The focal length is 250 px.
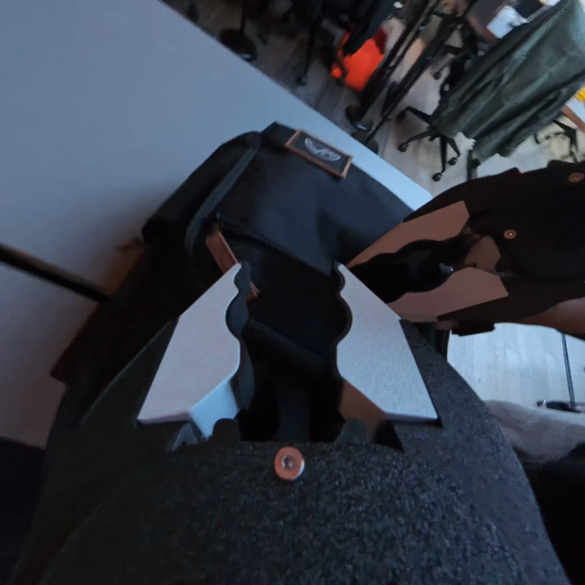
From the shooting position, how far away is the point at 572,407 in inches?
66.54

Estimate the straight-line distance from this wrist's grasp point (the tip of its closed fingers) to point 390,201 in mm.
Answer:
166

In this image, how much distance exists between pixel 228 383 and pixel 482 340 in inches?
85.43

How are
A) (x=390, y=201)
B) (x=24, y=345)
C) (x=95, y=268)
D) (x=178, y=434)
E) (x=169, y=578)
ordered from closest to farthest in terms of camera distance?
(x=169, y=578), (x=178, y=434), (x=390, y=201), (x=24, y=345), (x=95, y=268)

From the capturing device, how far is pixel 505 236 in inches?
6.07

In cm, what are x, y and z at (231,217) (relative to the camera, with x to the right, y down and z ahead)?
(-4.7, -5.8, 19.0)

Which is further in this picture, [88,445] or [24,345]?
[24,345]

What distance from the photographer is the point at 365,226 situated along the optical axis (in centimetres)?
23.0

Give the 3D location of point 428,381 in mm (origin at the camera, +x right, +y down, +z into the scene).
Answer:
(39, 26, 71)

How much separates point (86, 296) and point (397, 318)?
37.9 cm

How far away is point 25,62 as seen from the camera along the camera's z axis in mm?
369

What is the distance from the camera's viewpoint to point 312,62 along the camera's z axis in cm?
192.3

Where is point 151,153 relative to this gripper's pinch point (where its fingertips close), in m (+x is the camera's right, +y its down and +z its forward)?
(-0.233, -0.215, 0.252)

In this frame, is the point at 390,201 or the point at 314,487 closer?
the point at 314,487

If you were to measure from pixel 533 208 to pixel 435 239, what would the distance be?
53 millimetres

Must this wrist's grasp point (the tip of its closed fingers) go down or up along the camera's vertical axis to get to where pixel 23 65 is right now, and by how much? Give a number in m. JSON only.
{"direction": "up", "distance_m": 0.324}

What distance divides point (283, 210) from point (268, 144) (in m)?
0.076

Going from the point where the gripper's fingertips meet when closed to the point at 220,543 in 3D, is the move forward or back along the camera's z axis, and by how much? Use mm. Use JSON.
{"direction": "back", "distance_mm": 113}

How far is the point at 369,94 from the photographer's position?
6.091 ft

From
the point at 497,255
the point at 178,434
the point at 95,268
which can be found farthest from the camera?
the point at 95,268

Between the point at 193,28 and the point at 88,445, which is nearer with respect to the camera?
the point at 88,445

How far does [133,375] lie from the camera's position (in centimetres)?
7.2

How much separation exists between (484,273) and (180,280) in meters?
0.219

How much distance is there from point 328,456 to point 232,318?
60 mm

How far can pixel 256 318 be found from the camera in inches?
6.99

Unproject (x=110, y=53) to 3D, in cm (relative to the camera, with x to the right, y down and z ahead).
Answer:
(-31.8, -41.6, 42.8)

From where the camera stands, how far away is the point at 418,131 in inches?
87.70
